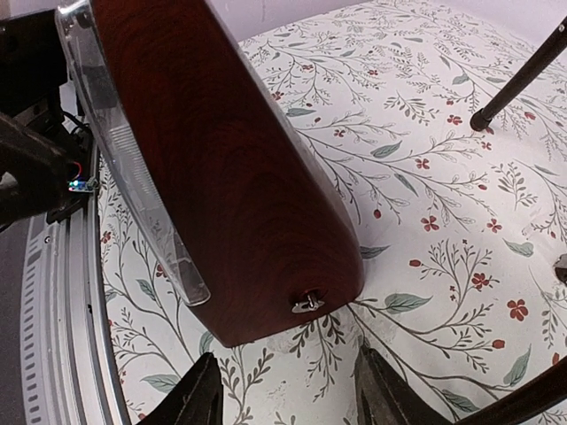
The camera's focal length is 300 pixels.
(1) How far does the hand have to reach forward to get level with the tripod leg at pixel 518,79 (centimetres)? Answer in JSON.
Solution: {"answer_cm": 12.8}
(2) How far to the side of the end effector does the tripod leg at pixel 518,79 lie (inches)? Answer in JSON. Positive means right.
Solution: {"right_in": 6.9}
